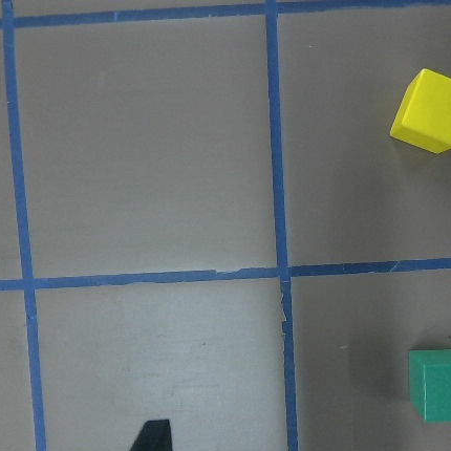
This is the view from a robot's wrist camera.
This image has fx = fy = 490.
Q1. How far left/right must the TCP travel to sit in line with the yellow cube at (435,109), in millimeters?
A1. Best guess: 114 mm to the right.

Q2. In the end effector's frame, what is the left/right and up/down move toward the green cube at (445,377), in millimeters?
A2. Shift 127 mm to the right and 73 mm down.

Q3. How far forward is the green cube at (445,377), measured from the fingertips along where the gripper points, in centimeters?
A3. It's 24.1 cm.

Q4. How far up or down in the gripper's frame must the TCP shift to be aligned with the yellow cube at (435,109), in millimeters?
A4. The gripper should go 148 mm up.

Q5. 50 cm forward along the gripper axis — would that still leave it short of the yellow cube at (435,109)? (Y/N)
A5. N

